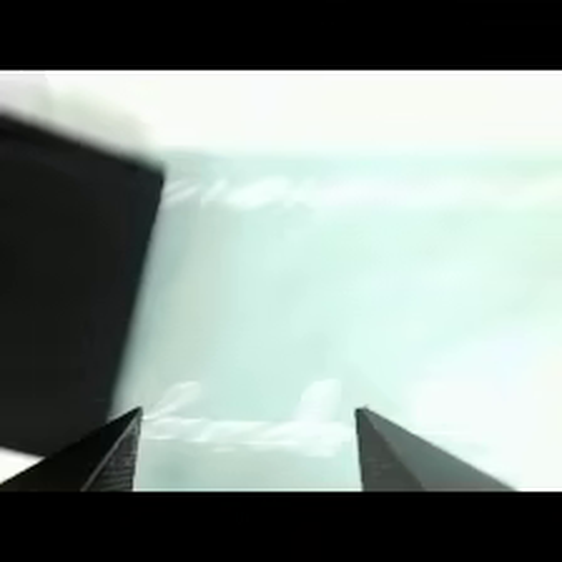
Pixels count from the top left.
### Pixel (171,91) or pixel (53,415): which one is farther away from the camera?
pixel (53,415)

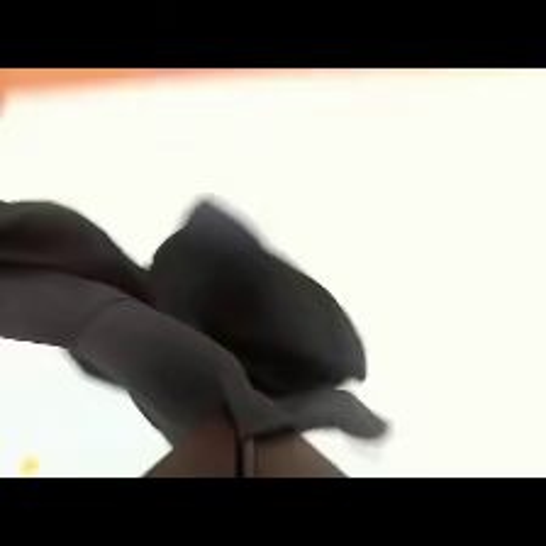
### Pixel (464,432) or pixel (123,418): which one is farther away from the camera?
pixel (123,418)

